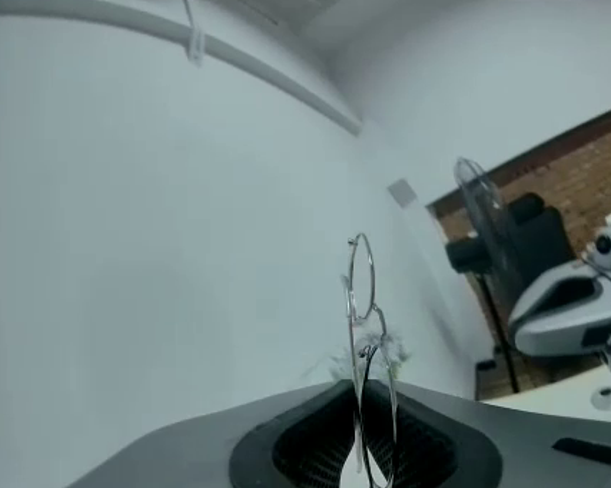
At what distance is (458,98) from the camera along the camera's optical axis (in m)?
1.151

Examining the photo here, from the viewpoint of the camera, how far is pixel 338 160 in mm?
981

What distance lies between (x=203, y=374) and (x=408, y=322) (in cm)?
67.8

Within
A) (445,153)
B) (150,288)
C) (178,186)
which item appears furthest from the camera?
(445,153)

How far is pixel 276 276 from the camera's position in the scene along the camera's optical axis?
0.413 meters

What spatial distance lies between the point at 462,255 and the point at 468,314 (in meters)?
0.644

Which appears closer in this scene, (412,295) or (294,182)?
(294,182)

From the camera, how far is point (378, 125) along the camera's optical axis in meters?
1.501

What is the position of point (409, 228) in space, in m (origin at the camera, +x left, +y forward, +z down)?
(-0.691, 1.343, -0.121)

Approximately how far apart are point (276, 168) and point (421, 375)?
2.609ft

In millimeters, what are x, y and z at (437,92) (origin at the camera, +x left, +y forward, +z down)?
(-868, 1231, -1131)

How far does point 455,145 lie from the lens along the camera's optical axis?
120.4 cm

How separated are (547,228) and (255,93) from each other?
1.736m

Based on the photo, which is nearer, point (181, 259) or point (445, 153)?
point (181, 259)

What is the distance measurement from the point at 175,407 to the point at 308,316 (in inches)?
10.68

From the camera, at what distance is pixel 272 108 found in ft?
2.519

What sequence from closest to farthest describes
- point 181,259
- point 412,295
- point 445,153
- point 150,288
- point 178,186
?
point 150,288 < point 181,259 < point 178,186 < point 412,295 < point 445,153

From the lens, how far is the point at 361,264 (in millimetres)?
658

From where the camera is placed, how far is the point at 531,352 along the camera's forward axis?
0.095 m

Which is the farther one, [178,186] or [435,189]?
[435,189]

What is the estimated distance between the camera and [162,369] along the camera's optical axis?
0.219 m

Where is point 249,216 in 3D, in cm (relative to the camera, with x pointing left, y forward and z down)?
(11.2, 44.3, -5.5)

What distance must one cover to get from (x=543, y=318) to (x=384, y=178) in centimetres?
151.8
